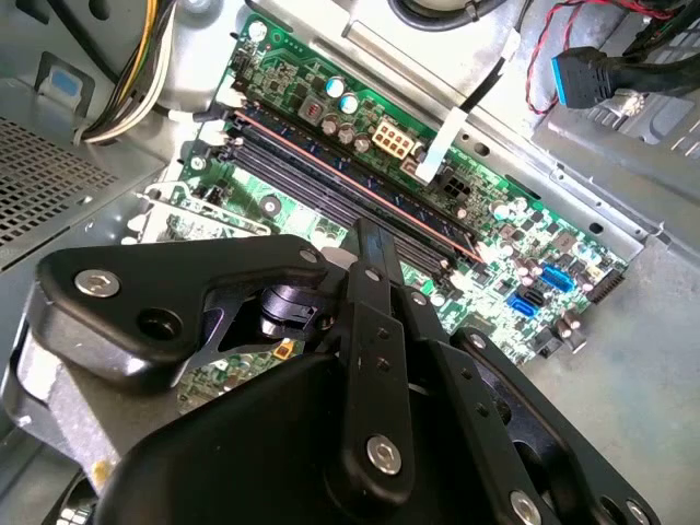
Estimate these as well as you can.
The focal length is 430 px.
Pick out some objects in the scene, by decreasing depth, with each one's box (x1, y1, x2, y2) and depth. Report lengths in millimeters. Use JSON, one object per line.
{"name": "green motherboard", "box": [178, 341, 303, 413], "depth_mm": 306}
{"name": "green motherboard", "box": [168, 14, 626, 364], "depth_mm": 247}
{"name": "black cable", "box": [48, 0, 119, 83], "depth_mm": 212}
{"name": "black cable", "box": [460, 0, 534, 114], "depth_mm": 206}
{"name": "white cable connector", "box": [416, 107, 467, 184], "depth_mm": 202}
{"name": "black cable connector", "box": [552, 47, 700, 109], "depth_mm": 171}
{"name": "black cable", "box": [622, 0, 700, 61], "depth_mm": 159}
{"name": "black cable", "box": [608, 52, 700, 96], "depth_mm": 136}

